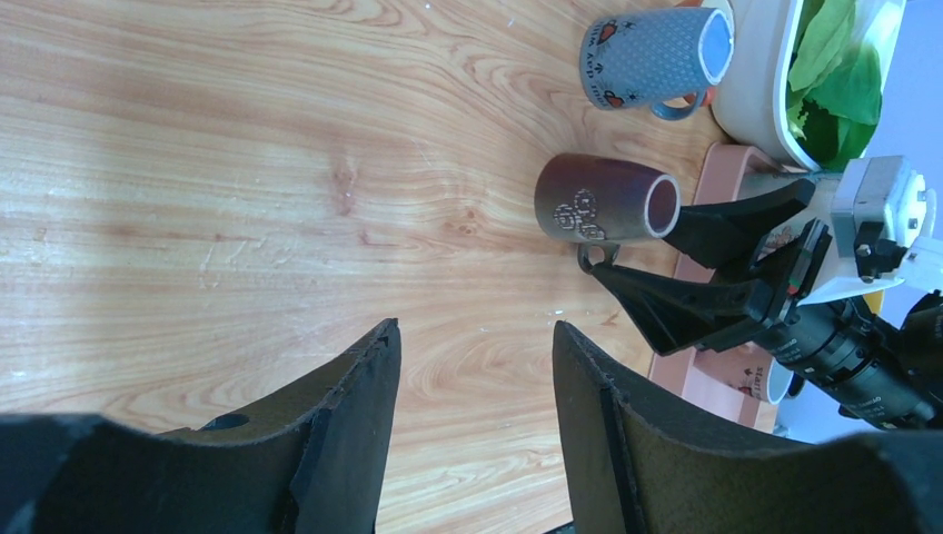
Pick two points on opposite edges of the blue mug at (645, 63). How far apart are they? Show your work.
Physical span ~ 10.2 cm
Endpoints: (579, 63), (728, 63)
Span in the image = 728 - 579 = 149 px
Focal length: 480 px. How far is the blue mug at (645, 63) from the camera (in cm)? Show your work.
Depth = focal length * physical span / span in the image = 480 * 10.2 / 149 = 32.9 cm
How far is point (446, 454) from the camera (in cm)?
35.1
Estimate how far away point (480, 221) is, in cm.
33.2
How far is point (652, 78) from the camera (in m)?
0.329
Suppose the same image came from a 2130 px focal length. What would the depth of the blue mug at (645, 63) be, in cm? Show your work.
Depth = focal length * physical span / span in the image = 2130 * 10.2 / 149 = 145.8 cm
